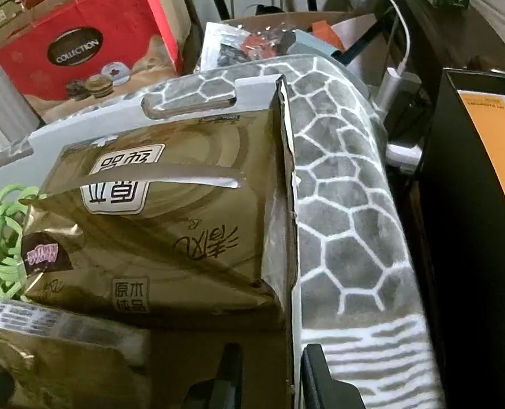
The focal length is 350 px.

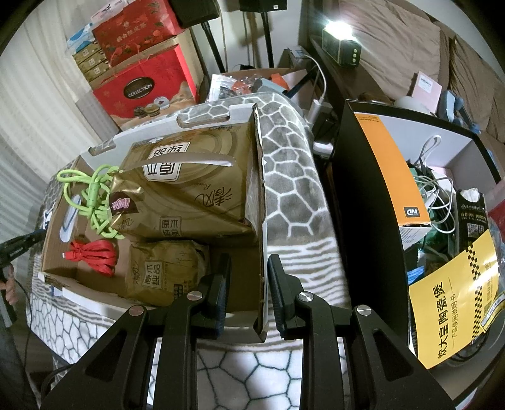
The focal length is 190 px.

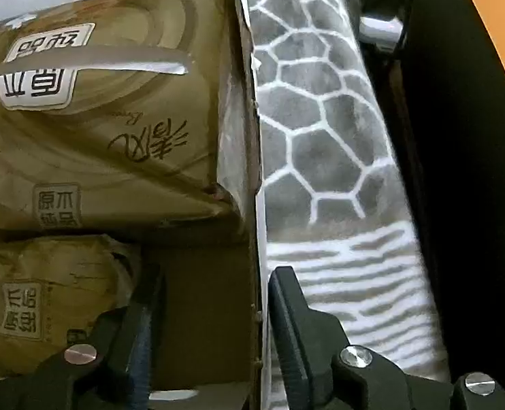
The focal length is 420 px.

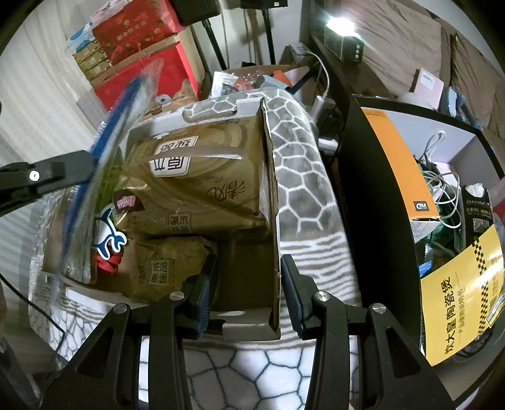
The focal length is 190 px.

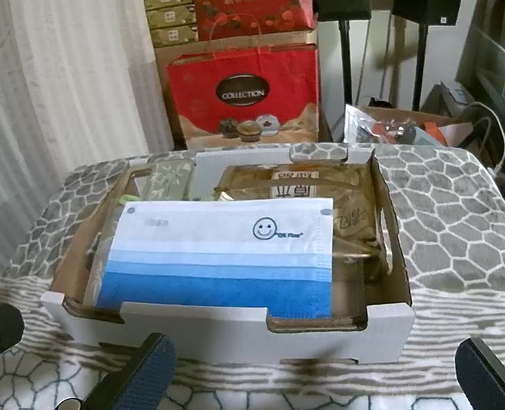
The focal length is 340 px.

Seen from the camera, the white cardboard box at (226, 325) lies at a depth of 181 mm.
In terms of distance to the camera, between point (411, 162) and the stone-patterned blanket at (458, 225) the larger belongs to point (411, 162).
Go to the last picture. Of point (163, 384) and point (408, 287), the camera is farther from point (408, 287).
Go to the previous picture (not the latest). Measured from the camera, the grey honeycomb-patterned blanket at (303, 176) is 184 mm away.
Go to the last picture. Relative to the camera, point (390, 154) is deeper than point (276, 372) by 193 mm.
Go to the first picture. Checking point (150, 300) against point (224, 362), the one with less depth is point (224, 362).
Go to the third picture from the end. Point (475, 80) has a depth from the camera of 148 mm.
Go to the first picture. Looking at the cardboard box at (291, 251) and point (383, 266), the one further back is point (383, 266).
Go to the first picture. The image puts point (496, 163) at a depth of 139 mm.
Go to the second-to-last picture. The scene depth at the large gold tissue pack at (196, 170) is 125 mm.
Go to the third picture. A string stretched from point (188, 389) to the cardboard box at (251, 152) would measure 87 mm.
